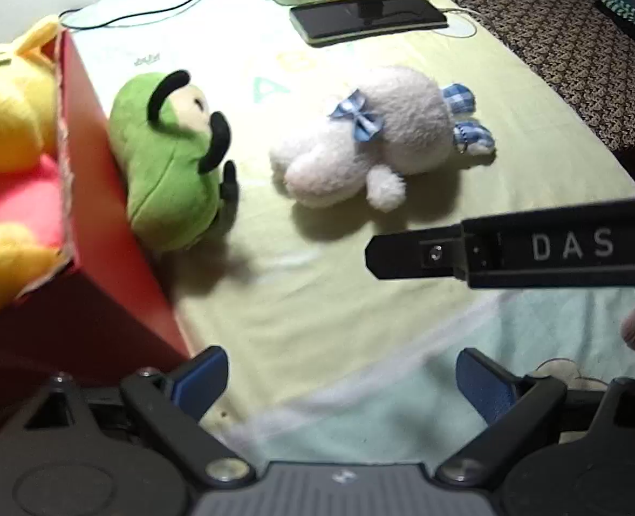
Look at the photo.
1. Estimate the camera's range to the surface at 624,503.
Approximately 3.9cm.
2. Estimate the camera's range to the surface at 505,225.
Approximately 8.6cm.
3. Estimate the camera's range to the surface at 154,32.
Approximately 39.1cm.
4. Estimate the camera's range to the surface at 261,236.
Approximately 26.5cm.
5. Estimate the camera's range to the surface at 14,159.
Approximately 12.7cm.
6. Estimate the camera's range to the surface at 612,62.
Approximately 58.7cm.
